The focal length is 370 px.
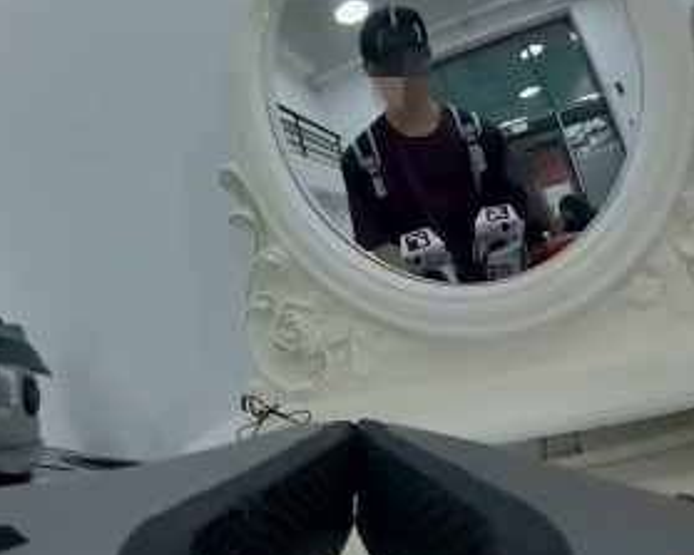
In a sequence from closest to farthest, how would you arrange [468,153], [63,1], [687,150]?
[687,150] → [468,153] → [63,1]

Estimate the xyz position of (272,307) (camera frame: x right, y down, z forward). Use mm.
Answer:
(-98, 40, 490)

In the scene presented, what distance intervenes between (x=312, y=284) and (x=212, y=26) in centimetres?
44.0

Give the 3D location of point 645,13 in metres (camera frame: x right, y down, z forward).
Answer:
(0.318, -0.271, 0.274)

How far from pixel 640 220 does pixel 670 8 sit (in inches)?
9.06

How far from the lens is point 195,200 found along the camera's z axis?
1.852 ft

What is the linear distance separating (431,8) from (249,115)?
0.28m

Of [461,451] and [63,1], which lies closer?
[461,451]

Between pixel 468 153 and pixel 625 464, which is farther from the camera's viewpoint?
pixel 468 153

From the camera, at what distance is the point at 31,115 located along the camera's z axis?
0.78m

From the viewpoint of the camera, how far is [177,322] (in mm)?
616

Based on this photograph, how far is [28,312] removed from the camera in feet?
2.85

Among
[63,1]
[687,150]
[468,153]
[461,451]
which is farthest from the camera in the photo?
[63,1]

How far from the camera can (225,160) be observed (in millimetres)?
529

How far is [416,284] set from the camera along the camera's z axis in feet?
1.35

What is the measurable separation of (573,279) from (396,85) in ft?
1.01

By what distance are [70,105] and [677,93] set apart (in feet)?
3.51

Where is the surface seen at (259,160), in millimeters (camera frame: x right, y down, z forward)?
(-112, -147, 456)

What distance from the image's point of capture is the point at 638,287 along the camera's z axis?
0.32m

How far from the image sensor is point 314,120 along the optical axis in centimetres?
46.9

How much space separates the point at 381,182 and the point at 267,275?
18.8 centimetres

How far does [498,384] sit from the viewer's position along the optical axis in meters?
0.38
